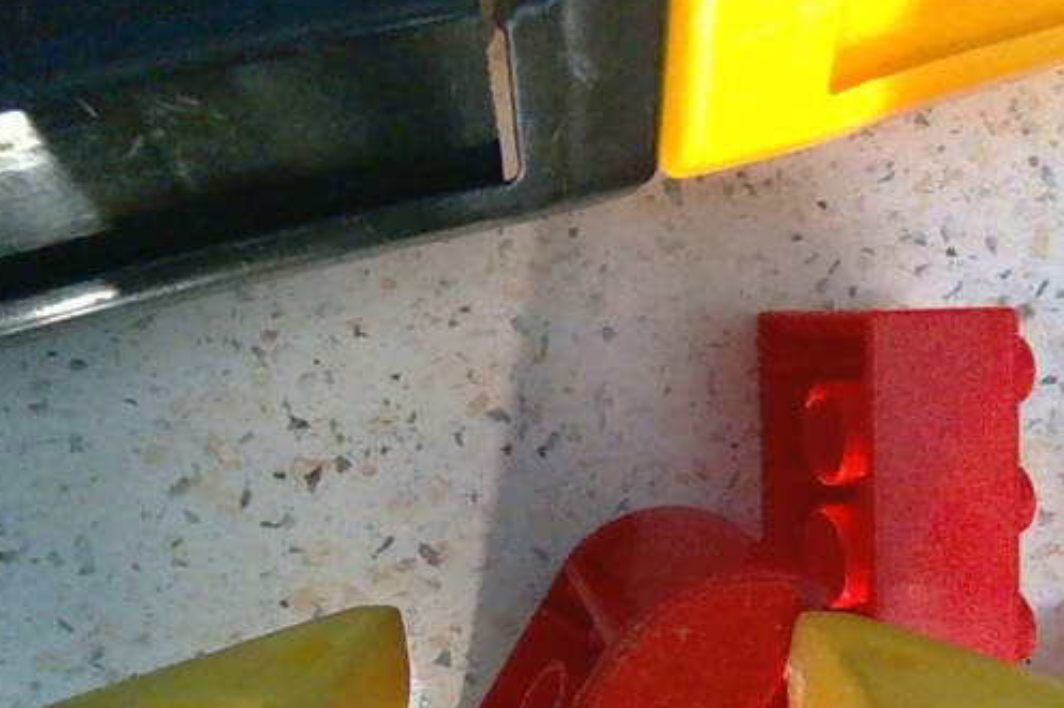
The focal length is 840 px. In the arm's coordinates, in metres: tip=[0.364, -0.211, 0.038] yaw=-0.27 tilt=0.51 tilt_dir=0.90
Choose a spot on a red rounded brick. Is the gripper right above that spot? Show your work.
Red rounded brick: at (618, 683)
Spot straight below the gripper: (596, 655)
Offset right in the image ≈ 0.001 m
Offset up in the image ≈ -0.001 m
Image right, in the arm's axes = (cos(yaw), sin(yaw)) = (cos(-0.27), sin(-0.27)) = (0.964, -0.267)
Image up, in the arm's axes = (-sin(yaw), cos(yaw)) = (0.267, 0.964)
Move = offset right * image right + offset up * image up = 0.001 * (0.964, -0.267) + (-0.001) * (0.267, 0.964) = (0.001, -0.001) m
New position = tip + move = (0.364, -0.211) + (0.001, -0.001) = (0.365, -0.212) m
Distance to move = sqrt(0.001^2 + (-0.001)^2) = 0.001 m
Lined up (within 0.02 m)? 0.001 < 0.02, so yes
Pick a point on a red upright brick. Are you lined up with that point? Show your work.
Red upright brick: at (908, 479)
Spot straight below the gripper: (596, 655)
Offset right in the image ≈ 0.034 m
Offset up in the image ≈ 0.020 m
Image right, in the arm's axes = (cos(yaw), sin(yaw)) = (cos(-0.27), sin(-0.27)) = (0.964, -0.267)
Image up, in the arm's axes = (-sin(yaw), cos(yaw)) = (0.267, 0.964)
Move = offset right * image right + offset up * image up = 0.034 * (0.964, -0.267) + 0.020 * (0.267, 0.964) = (0.038, 0.010) m
New position = tip + move = (0.364, -0.211) + (0.038, 0.010) = (0.402, -0.201) m
Distance to move = sqrt(0.038^2 + 0.010^2) = 0.039 m
Lined up (within 0.02 m)? 0.039 >= 0.02, so no
